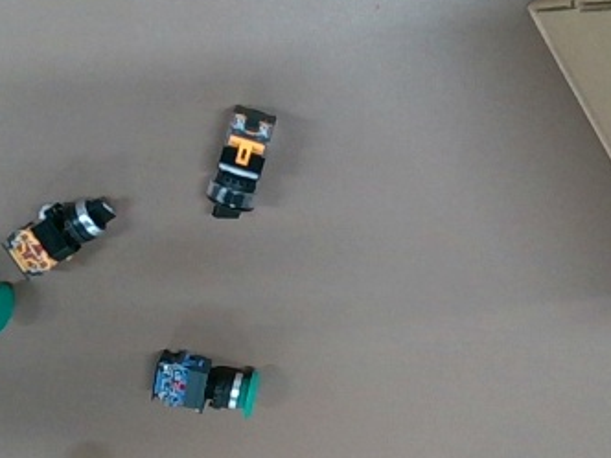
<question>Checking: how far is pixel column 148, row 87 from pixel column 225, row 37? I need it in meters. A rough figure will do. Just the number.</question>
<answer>0.06</answer>
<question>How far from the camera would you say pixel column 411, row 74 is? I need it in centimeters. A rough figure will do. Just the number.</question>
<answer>50</answer>
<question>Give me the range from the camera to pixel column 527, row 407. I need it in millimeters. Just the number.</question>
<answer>568</answer>
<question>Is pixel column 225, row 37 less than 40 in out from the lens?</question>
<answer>yep</answer>
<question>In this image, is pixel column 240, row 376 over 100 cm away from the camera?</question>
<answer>nope</answer>
